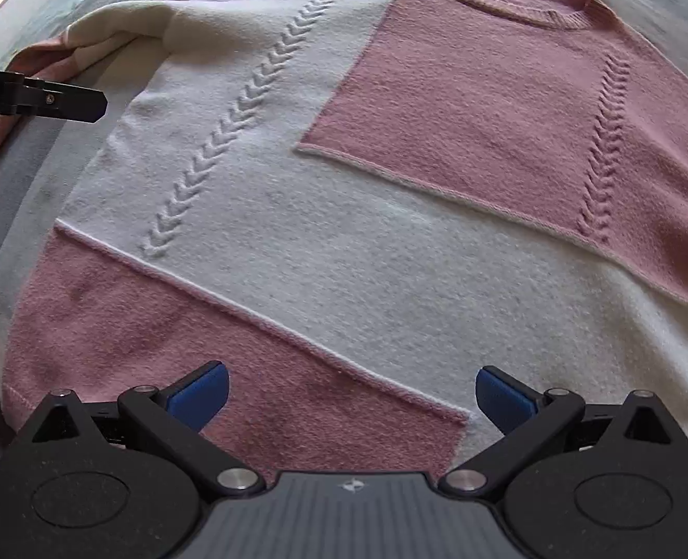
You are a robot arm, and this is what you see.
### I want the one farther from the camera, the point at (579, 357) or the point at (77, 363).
the point at (77, 363)

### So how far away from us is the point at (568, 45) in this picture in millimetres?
Its depth is about 227 mm.

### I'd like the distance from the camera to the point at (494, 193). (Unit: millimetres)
It's roughly 194 mm from the lens.

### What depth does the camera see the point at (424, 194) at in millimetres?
200 mm or so.

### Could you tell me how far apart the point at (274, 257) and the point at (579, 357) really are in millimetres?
~165 mm

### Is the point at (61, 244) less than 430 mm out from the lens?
yes

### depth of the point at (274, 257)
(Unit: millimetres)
It's about 198 mm away.

